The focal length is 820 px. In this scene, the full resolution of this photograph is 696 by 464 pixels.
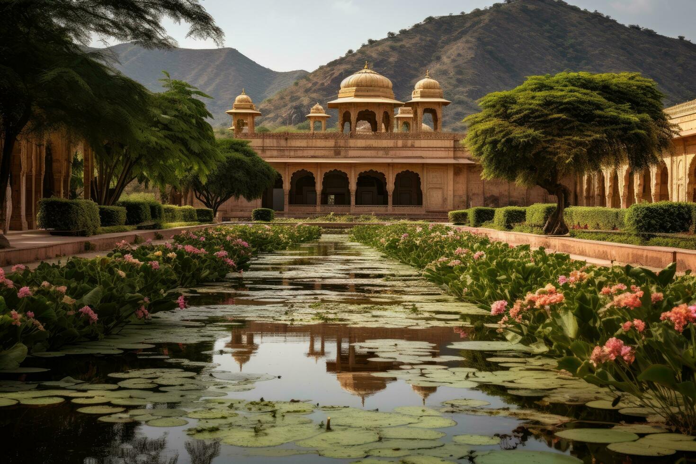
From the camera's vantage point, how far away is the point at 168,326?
6344 millimetres

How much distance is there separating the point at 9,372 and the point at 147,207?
20.4 m

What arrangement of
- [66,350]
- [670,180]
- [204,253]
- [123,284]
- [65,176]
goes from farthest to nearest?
[670,180], [65,176], [204,253], [123,284], [66,350]

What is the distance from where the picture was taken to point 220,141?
40969 mm

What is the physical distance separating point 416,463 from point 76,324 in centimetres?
321

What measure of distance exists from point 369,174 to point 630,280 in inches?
1790

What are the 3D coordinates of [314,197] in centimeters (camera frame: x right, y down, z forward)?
(-212, -221, 5197)

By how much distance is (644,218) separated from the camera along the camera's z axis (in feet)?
57.9

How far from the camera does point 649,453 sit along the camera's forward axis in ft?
9.66

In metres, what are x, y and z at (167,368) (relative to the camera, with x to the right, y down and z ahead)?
(-1.02, 0.77, 4.62)

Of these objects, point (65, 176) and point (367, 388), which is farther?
point (65, 176)

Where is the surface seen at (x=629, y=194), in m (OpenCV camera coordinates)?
(13.46, -1.78, 39.09)

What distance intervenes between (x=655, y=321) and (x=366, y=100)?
47.3 meters

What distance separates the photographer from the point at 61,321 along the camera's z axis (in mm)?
5113

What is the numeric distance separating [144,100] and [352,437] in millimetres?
13400

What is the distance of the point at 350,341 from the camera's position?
5.62 meters

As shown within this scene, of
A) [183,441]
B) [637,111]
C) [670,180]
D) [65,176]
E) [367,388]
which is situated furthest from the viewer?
[670,180]

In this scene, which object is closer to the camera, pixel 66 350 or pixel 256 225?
pixel 66 350

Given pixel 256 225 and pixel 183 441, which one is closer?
pixel 183 441

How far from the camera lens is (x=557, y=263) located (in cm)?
779

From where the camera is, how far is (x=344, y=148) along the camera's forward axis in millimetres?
46531

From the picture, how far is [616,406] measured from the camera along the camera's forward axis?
3752 mm

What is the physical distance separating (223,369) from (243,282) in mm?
5621
